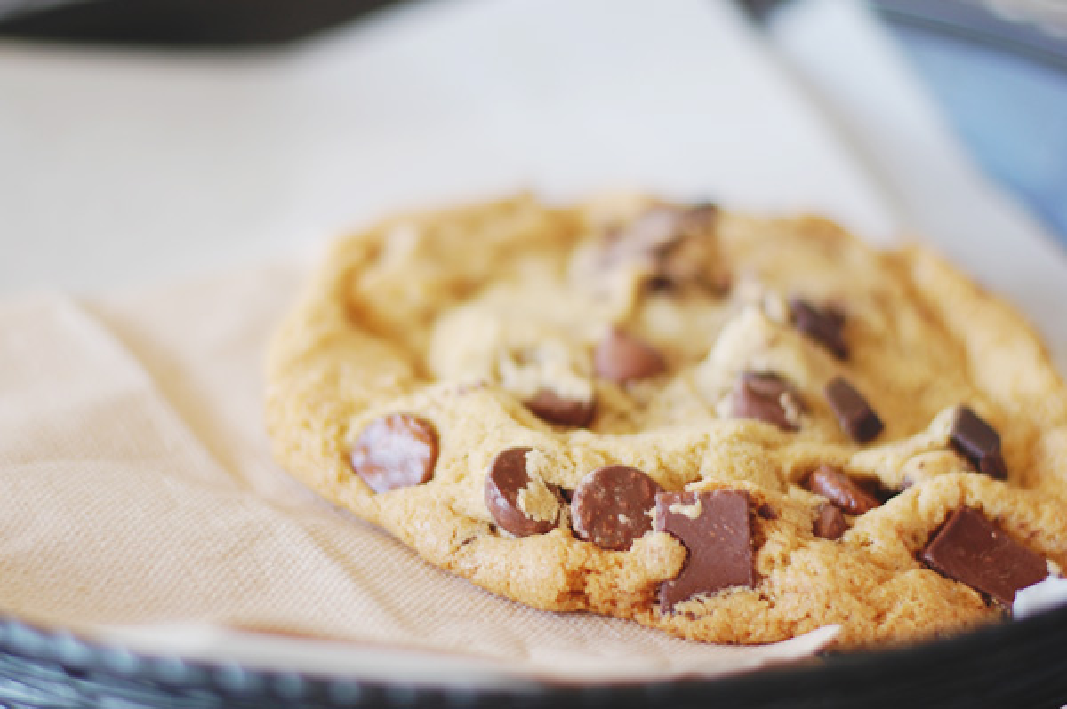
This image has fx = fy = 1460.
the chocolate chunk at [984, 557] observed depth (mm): 168
